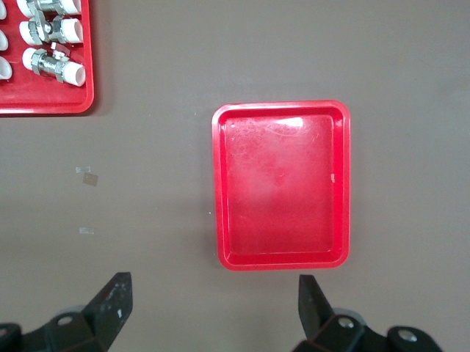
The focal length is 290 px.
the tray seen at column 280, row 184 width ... 26.8 centimeters
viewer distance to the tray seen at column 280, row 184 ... 58.4 centimeters
